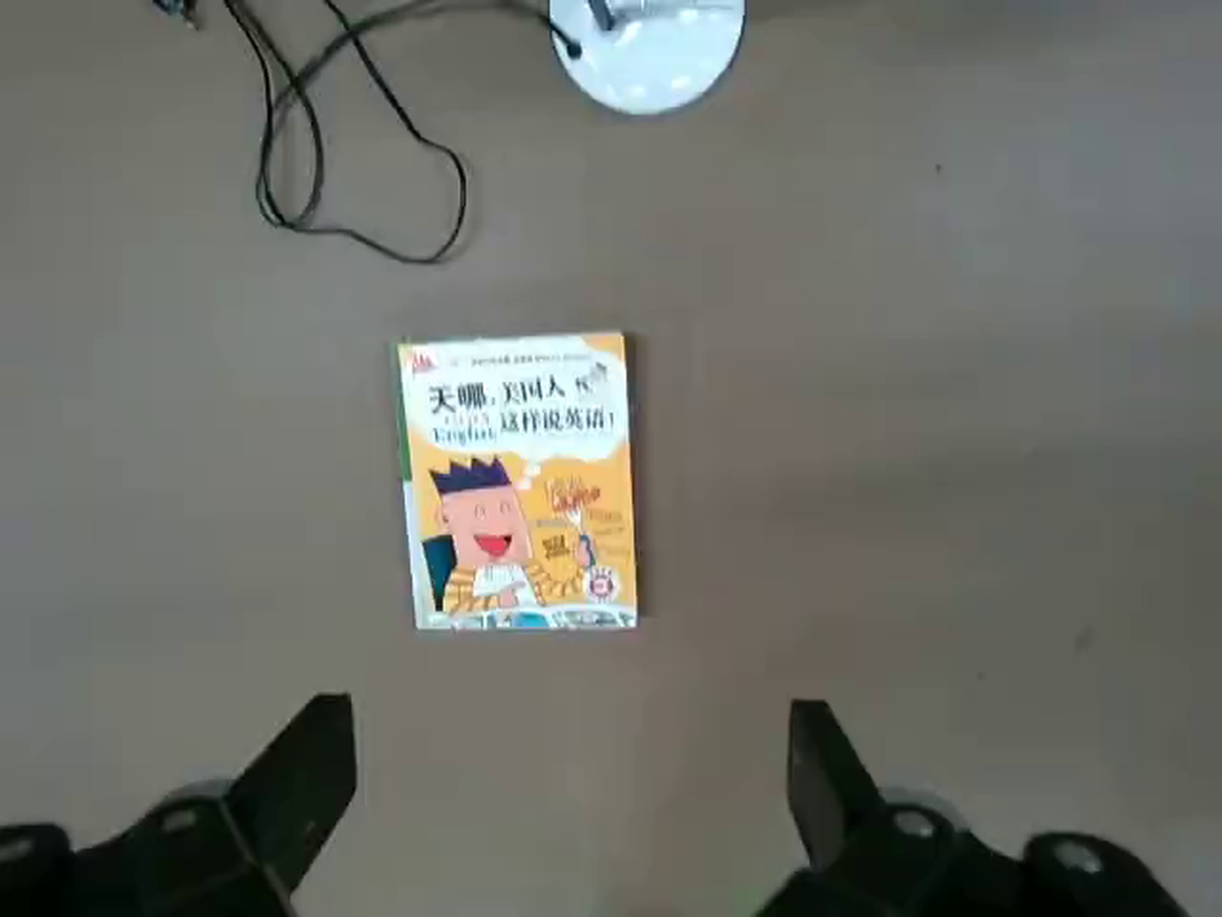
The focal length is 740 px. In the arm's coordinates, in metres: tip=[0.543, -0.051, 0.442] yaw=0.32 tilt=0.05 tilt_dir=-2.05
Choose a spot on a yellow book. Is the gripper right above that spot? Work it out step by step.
Yellow book: at (518, 480)
Going straight down, the gripper lands at: (634, 442)
Error right in the picture ~ -0.089 m
Error up in the picture ~ -0.026 m
Picture right, in the arm's axes = (cos(yaw), sin(yaw)) = (cos(0.32), sin(0.32)) = (0.949, 0.315)
Picture up, in the arm's axes = (-sin(yaw), cos(yaw)) = (-0.315, 0.949)
Move = error right * picture right + error up * picture up = -0.089 * (0.949, 0.315) + (-0.026) * (-0.315, 0.949) = (-0.076, -0.053) m
Goal = tip + move = (0.543, -0.051) + (-0.076, -0.053) = (0.467, -0.104) m
Distance to move = sqrt((-0.076)**2 + (-0.053)**2) = 0.093 m
Lined up (within 0.02 m)? 0.093 >= 0.02, so no
